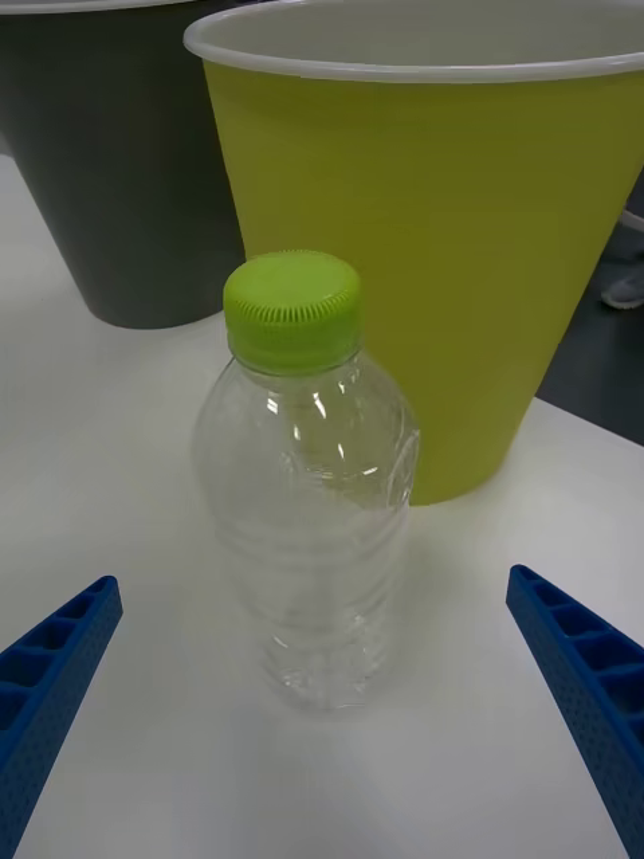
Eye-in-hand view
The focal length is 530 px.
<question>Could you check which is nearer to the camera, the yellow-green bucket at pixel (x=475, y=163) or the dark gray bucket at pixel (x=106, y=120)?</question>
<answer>The yellow-green bucket.</answer>
